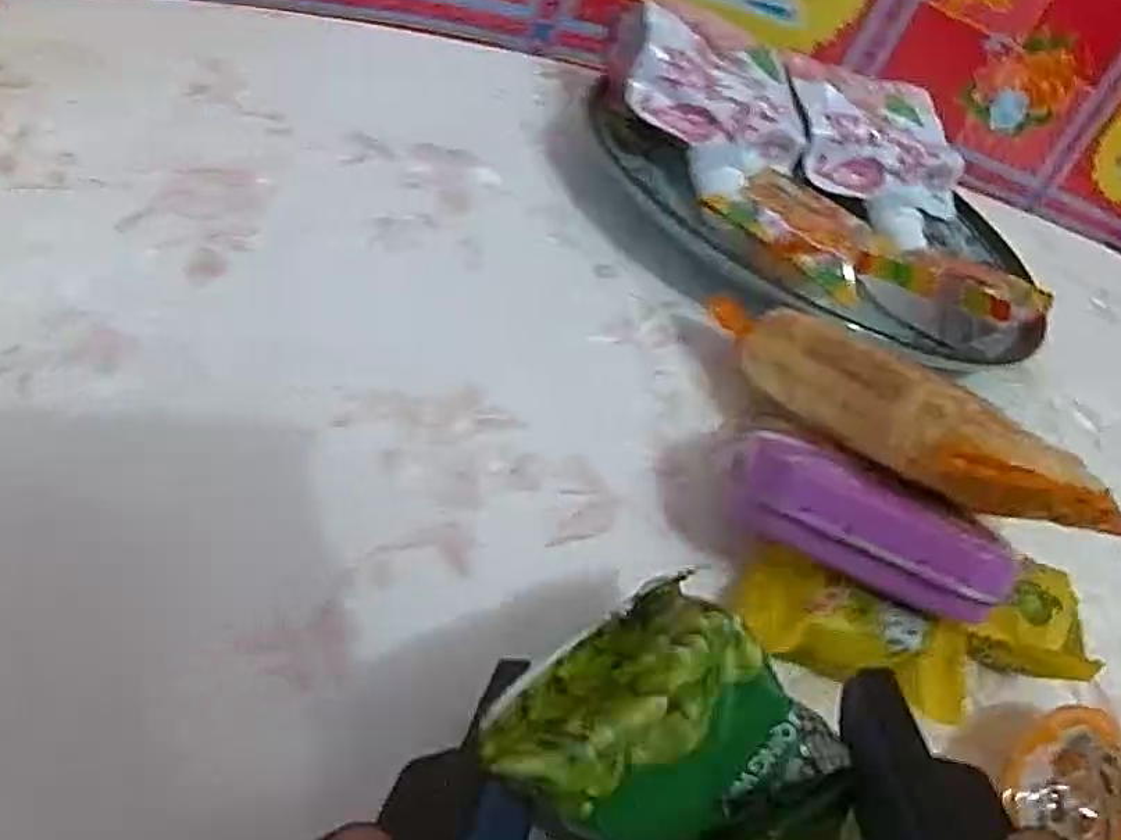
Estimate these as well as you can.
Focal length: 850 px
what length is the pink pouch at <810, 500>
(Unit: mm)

57

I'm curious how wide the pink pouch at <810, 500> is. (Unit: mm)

19

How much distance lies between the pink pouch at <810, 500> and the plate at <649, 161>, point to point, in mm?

135

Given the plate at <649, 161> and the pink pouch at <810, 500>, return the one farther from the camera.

plate

